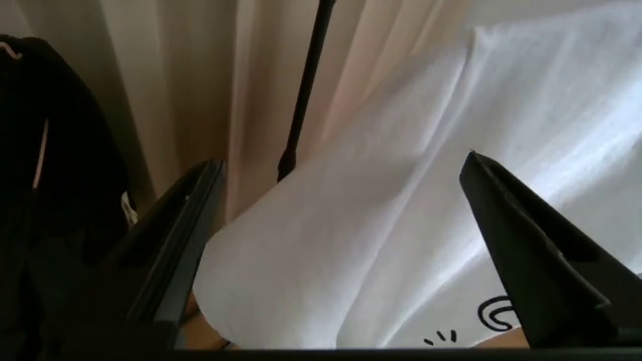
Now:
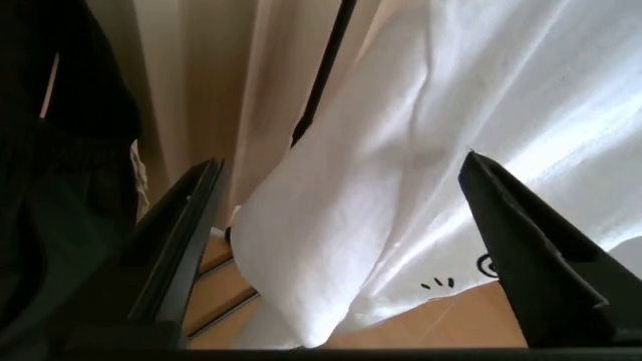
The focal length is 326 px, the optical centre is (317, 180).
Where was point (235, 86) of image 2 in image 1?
[221, 123]
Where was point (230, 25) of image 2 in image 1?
[211, 69]
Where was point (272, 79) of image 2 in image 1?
[256, 112]
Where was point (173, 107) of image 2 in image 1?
[162, 148]
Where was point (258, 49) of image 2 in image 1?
[240, 87]
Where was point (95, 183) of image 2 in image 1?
[89, 237]
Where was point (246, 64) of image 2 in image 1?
[230, 102]
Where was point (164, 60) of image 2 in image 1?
[150, 106]
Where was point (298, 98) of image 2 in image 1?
[284, 127]
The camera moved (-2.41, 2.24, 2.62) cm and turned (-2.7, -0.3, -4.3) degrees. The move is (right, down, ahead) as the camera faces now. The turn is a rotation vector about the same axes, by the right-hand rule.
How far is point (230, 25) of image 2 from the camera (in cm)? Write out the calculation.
Same point in image 1: (211, 69)
Lens distortion: small
With the camera's turn undone = (211, 69) rotated by (2.7, 0.3, 4.3) degrees = (220, 44)
Parallax in y = 44 - 25 = 19 px
Pixels from centre = 44 - 180 = -136 px
Depth = (focal length * move down - pixels from centre * move ahead) / parallax = (326 * 2.24 - (-136) * 2.62) / 19 = (730.24 - (-356.32)) / 19 = 1086.56 / 19 = 57.2 cm
